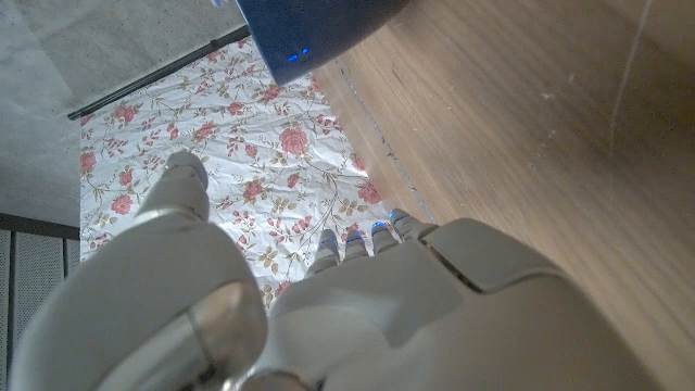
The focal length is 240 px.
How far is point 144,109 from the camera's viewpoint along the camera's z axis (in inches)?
33.89

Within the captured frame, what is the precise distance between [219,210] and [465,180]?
2.100ft

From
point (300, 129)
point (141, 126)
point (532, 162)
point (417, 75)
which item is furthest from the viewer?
point (141, 126)

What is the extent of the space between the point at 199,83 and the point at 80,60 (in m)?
0.384

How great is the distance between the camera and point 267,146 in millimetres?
716

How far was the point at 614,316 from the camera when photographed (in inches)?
4.96

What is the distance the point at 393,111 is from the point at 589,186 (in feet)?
0.657

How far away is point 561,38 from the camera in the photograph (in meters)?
0.093

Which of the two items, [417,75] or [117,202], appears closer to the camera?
[417,75]

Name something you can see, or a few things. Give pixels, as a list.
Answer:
- mug (316,27)

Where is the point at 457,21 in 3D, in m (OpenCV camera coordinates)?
(0.065, -0.092, 0.136)

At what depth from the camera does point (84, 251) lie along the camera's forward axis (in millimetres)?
700

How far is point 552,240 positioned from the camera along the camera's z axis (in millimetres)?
142

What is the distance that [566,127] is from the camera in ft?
0.348

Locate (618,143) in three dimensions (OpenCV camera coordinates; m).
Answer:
(0.103, -0.020, 0.091)

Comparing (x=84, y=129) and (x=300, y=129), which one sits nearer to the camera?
(x=300, y=129)

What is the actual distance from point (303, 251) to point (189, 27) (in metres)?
0.871

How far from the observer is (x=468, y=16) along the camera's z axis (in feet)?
0.419
